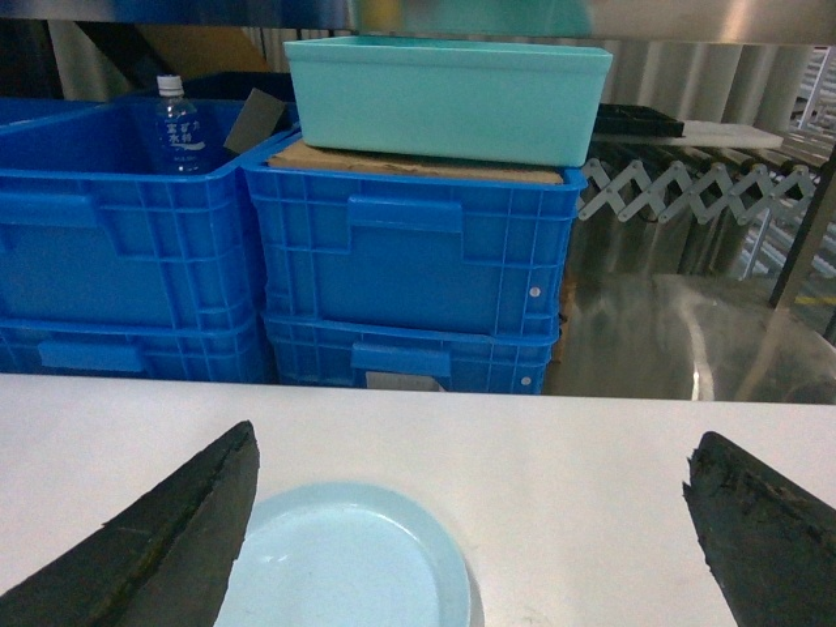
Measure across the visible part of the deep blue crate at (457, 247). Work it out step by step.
Physical size ~ 29.0 cm
Edges: (263, 238), (565, 253)
Size in the image = sqrt((565 - 263)**2 + (253 - 238)**2) = 302 px
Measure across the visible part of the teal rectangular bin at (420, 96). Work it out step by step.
Physical size ~ 29.5 cm
Edges: (295, 88), (596, 108)
Size in the image = sqrt((596 - 295)**2 + (108 - 88)**2) = 302 px
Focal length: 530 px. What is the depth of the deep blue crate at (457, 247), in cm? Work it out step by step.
Depth = focal length * physical size / size in the image = 530 * 29.0 / 302 = 50.9 cm
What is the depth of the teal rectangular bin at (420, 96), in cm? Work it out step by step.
Depth = focal length * physical size / size in the image = 530 * 29.5 / 302 = 51.8 cm
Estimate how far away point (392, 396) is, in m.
0.525
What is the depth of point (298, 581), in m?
0.345
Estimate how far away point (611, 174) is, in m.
1.305
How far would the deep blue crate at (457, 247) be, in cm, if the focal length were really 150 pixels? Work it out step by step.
Depth = focal length * physical size / size in the image = 150 * 29.0 / 302 = 14.4 cm
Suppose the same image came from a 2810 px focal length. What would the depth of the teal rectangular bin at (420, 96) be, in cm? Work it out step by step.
Depth = focal length * physical size / size in the image = 2810 * 29.5 / 302 = 274.5 cm
